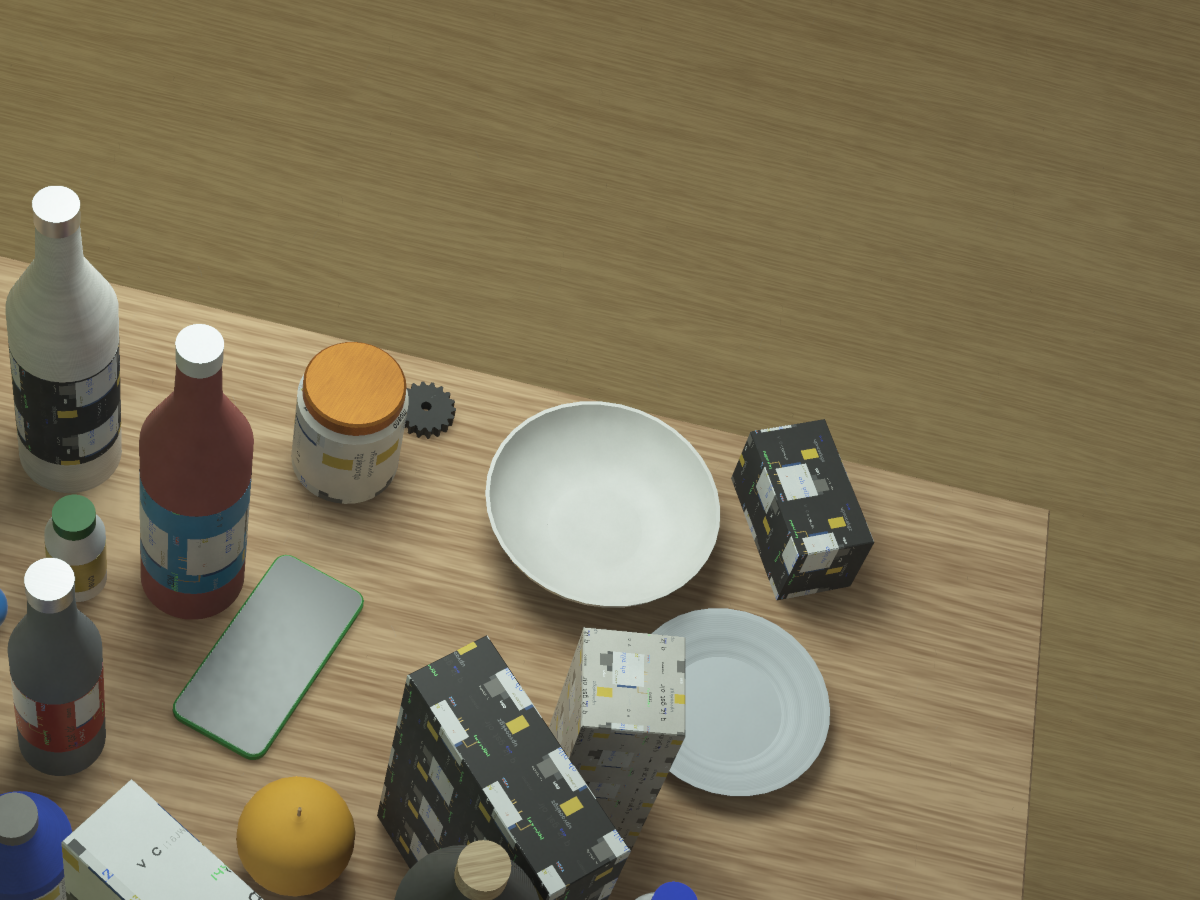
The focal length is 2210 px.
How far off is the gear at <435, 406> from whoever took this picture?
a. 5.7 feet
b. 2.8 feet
a. 5.7 feet
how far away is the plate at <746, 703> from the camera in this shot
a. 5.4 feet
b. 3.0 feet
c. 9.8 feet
a. 5.4 feet
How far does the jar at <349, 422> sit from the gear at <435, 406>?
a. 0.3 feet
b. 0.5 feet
b. 0.5 feet
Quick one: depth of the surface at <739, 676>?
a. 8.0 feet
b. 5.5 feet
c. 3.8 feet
b. 5.5 feet
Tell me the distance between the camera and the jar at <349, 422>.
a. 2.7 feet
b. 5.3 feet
b. 5.3 feet
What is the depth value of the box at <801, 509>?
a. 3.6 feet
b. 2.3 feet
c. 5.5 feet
c. 5.5 feet
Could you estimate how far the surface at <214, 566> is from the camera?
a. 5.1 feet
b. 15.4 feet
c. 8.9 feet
a. 5.1 feet
